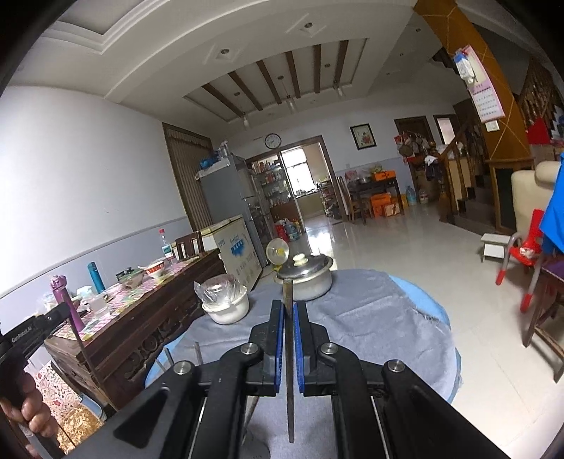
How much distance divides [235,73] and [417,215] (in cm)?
370.5

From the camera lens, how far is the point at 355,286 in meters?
0.71

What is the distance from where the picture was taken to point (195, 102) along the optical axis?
8.123 feet

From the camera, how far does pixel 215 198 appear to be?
315.5 centimetres

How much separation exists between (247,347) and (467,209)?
331.2cm

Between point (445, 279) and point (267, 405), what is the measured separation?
5.608 feet

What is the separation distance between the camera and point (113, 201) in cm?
146.4

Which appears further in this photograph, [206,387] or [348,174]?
[348,174]

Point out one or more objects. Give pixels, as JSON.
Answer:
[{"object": "metal utensil", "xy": [287, 293]}]

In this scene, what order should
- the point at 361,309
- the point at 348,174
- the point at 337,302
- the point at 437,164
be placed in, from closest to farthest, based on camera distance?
the point at 361,309 < the point at 337,302 < the point at 437,164 < the point at 348,174

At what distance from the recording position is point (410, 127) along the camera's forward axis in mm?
3932

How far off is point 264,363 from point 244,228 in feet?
9.34

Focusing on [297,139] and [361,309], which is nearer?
[361,309]

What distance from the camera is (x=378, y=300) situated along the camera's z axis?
22.70 inches

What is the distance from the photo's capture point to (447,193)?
242.8 centimetres

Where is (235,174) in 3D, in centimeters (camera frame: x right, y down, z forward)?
(-73.4, -109.4, 301.2)

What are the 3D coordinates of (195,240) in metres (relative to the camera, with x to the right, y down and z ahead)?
(-0.717, -0.068, 1.625)

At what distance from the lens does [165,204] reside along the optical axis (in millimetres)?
2246
